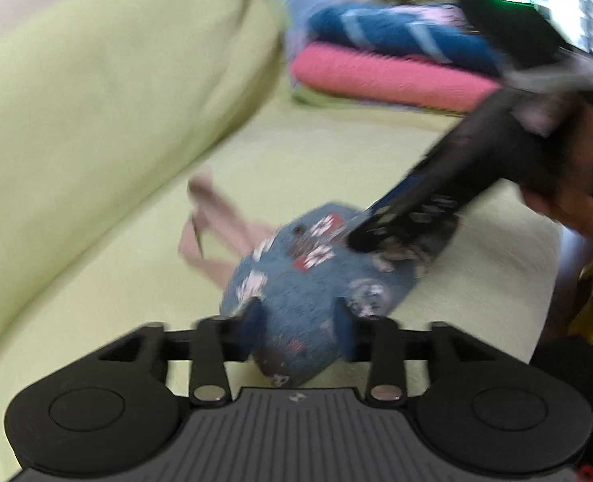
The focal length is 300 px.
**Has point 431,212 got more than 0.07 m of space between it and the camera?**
Yes.

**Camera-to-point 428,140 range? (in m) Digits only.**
0.414

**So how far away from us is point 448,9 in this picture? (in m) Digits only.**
0.474

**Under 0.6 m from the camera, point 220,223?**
Yes.

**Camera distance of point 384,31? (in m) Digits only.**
0.448

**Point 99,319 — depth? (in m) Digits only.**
0.332

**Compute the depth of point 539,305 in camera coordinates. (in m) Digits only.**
0.192

